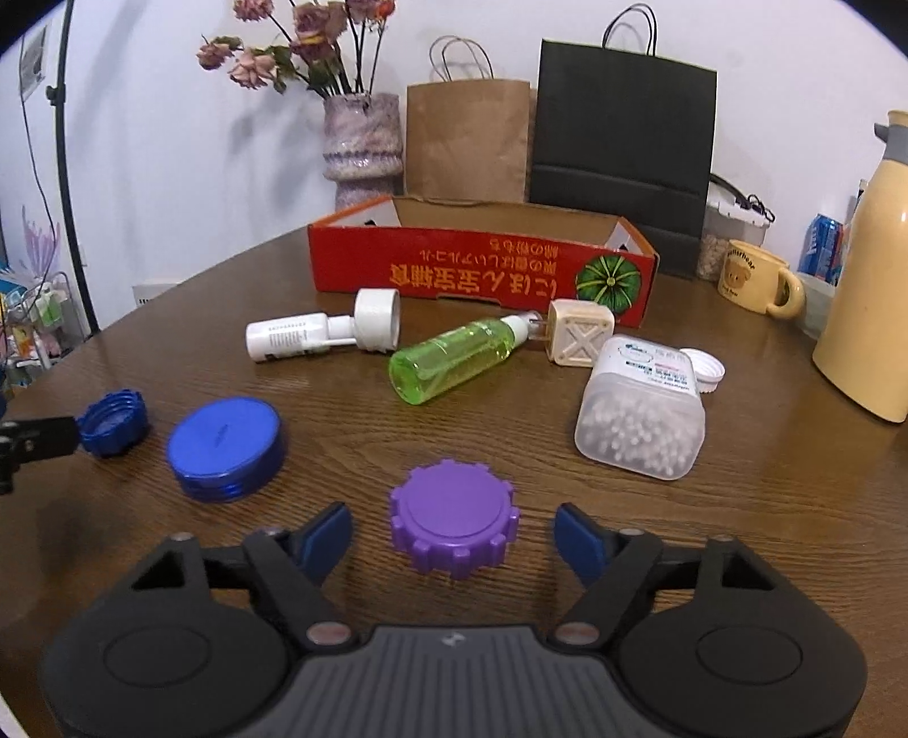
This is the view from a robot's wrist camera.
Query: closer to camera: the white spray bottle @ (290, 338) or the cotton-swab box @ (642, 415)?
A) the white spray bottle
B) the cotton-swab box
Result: B
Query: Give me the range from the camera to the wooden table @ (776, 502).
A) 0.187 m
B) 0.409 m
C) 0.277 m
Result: A
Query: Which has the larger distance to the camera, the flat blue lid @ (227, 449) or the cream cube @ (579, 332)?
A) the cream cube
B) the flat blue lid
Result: A
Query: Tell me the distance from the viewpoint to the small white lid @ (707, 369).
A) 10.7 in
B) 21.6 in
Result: A
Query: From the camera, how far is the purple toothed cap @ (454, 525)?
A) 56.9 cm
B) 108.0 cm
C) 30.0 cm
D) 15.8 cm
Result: D
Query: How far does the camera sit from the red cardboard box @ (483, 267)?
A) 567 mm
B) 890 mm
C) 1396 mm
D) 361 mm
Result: D
